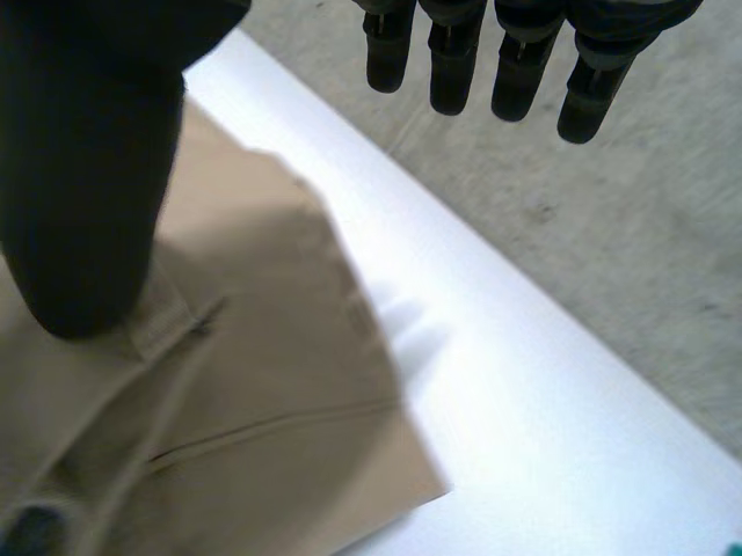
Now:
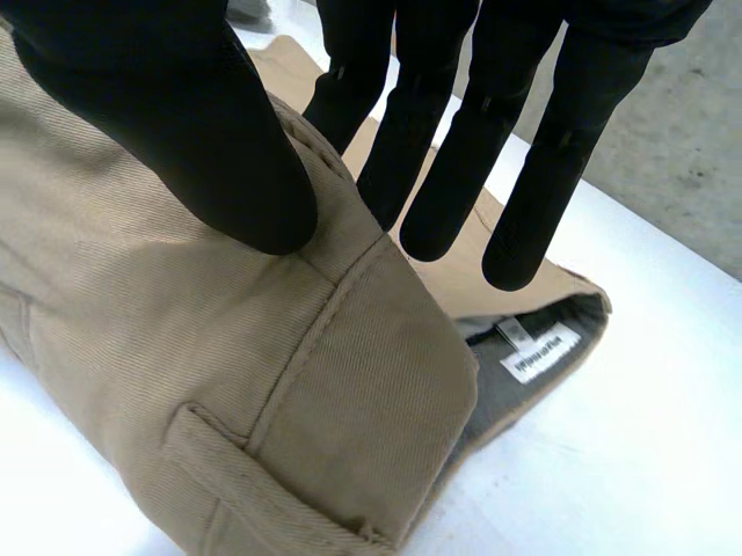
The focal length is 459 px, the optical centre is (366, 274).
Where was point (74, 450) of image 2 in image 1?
out of view
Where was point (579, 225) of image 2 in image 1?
[426, 253]
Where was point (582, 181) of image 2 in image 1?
[438, 204]
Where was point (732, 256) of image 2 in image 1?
[569, 292]
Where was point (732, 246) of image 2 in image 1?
[569, 282]
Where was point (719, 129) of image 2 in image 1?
[563, 166]
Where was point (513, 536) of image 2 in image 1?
out of view
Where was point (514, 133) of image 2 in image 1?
[374, 146]
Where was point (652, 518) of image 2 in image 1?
out of view
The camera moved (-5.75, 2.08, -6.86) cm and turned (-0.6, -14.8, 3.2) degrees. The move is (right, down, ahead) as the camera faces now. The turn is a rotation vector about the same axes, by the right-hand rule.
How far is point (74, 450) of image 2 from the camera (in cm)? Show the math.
Match in image 1: out of view, so can't triangulate
Depth by eye ~ 15.2 cm
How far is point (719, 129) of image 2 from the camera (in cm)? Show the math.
Match in image 1: (563, 166)
Lens distortion: small
With the camera's turn undone = (563, 166) rotated by (0.6, 14.8, -3.2) degrees = (718, 126)
Parallax in y = 126 - 129 = -3 px, too small to triangulate
Depth by eye ~ 51.4 cm
